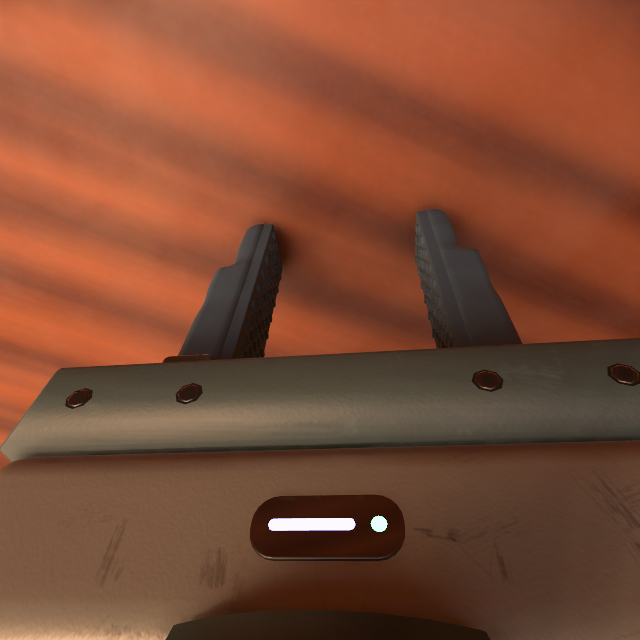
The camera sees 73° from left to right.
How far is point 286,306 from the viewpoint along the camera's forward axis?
7.18 inches

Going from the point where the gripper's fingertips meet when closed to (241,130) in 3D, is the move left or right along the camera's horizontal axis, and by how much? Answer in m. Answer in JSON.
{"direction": "left", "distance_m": 0.035}

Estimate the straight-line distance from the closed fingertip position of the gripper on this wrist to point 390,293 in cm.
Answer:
3.0

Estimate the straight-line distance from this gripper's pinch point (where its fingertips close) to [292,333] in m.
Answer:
0.051

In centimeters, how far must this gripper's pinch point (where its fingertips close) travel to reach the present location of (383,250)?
1.5

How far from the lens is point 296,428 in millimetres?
67

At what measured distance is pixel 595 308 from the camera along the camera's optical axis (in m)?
0.176

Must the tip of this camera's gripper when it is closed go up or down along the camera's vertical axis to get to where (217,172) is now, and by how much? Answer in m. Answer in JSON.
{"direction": "up", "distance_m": 0.021}

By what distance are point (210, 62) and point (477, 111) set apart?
0.082m

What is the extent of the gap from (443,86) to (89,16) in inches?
4.06

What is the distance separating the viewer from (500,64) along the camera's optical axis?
12.4 cm

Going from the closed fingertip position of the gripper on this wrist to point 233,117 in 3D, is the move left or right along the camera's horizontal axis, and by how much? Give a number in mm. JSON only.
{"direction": "left", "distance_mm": 37}

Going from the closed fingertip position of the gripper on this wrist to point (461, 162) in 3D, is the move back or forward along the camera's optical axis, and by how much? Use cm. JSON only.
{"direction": "back", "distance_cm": 1.9}

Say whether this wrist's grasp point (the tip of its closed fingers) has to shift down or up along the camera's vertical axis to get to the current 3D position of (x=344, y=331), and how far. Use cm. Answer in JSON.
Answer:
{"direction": "down", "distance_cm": 3.4}

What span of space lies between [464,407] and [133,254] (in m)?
0.146

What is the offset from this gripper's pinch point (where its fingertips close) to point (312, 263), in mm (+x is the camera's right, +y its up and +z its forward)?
(-13, -7, 8)

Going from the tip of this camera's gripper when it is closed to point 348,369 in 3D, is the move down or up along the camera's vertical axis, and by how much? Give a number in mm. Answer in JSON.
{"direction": "down", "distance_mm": 38}

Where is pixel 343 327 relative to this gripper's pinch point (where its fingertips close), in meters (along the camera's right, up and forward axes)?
(0.001, -0.032, 0.027)

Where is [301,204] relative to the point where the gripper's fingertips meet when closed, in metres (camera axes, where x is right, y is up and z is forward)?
(-0.016, 0.012, -0.007)

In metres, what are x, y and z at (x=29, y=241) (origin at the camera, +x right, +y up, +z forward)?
(-0.113, 0.031, 0.168)
